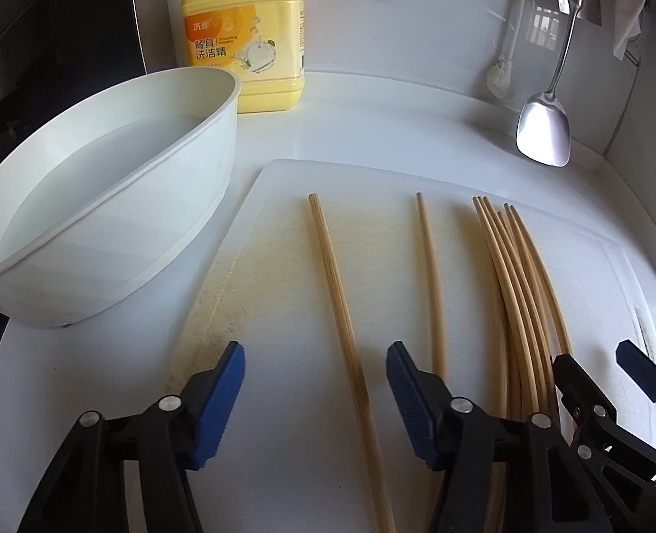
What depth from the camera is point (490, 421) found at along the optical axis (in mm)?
63

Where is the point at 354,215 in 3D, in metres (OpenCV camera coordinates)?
(0.017, -0.032, 0.183)

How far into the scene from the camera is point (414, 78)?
0.326 m

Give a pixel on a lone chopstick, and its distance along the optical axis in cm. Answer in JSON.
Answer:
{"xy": [339, 308], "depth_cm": 13.8}

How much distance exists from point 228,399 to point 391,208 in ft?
0.504

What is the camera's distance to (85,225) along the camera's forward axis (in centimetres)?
8.8

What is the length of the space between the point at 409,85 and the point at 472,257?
11.31 inches

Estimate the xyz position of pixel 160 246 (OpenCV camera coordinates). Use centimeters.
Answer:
(-9.0, -1.2, 13.8)

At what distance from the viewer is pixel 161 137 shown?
22.7 cm

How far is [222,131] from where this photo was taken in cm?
14.6

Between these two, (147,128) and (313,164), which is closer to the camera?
(313,164)

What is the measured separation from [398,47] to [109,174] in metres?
0.365

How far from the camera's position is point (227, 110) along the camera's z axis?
14.1 centimetres

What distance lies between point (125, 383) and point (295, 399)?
9.2 centimetres

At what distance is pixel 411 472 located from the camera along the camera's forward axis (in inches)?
3.67

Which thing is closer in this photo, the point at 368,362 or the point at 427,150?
the point at 368,362

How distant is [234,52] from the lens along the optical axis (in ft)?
0.794

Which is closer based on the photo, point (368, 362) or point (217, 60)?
point (368, 362)
